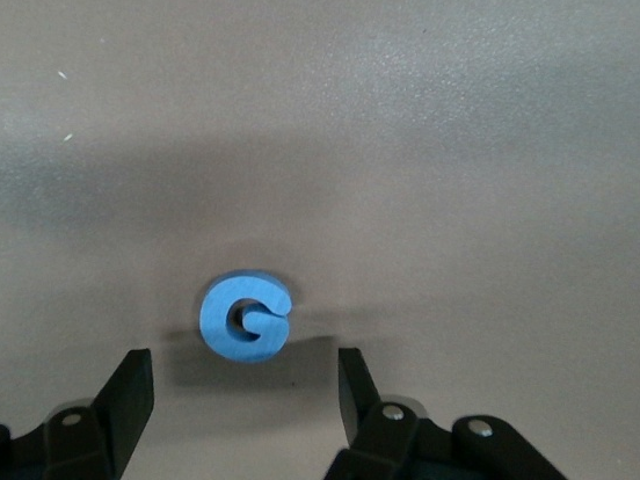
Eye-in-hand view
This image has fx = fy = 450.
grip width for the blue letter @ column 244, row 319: 30 mm
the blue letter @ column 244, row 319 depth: 151 mm
